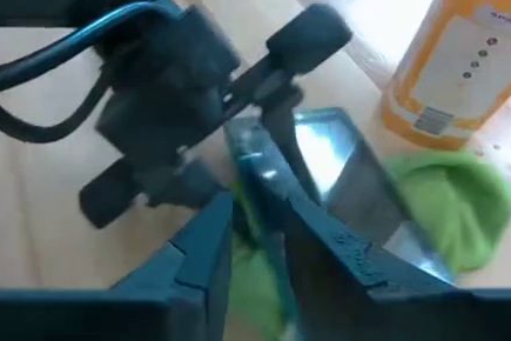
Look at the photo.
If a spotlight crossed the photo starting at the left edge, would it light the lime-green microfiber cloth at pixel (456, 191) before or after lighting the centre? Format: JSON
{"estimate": "after"}
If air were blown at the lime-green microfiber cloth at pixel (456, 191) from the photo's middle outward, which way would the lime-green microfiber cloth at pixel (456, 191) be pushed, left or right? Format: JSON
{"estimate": "right"}
